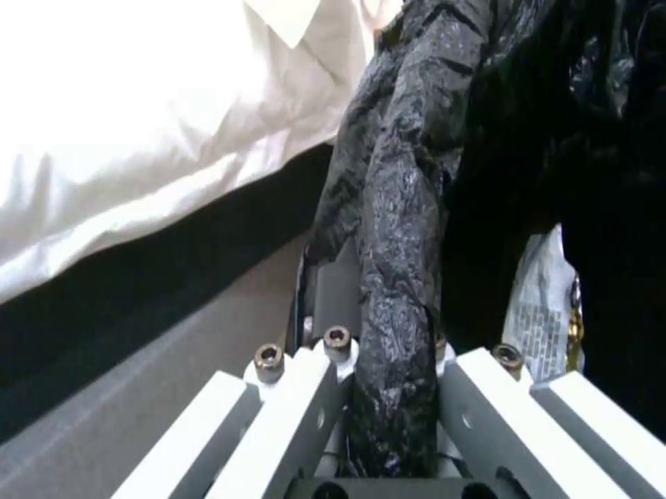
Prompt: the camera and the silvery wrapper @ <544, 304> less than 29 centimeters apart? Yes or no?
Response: Yes.

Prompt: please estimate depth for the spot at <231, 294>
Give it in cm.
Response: Around 53.1 centimeters.

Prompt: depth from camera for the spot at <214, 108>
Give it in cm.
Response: Depth: 37.5 centimeters.

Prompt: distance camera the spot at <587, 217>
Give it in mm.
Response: Around 199 millimeters.

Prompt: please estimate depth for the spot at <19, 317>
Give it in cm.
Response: The camera is 30.5 centimeters from the spot at <19, 317>.

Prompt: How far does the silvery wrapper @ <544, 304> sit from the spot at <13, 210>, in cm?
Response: They're about 37.6 centimeters apart.

